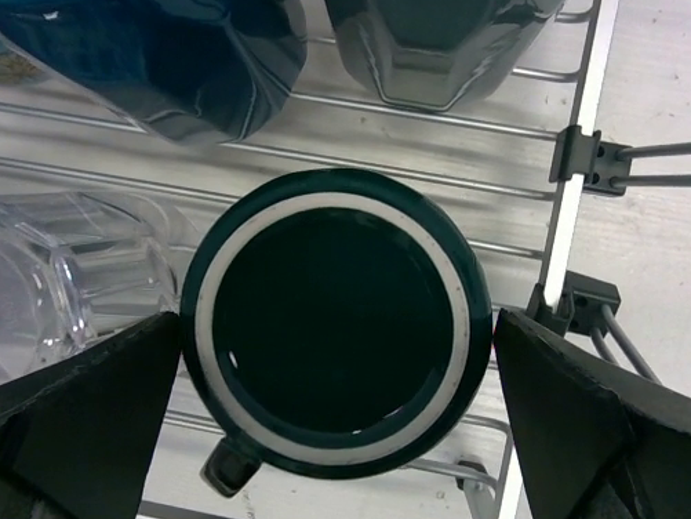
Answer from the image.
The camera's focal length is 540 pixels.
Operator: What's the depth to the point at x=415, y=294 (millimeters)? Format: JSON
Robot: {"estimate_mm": 135}
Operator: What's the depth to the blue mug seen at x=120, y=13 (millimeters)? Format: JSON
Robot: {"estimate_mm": 121}
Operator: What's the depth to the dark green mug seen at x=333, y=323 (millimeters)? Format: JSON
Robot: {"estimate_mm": 138}
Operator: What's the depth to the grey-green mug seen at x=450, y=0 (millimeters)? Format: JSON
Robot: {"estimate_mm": 120}
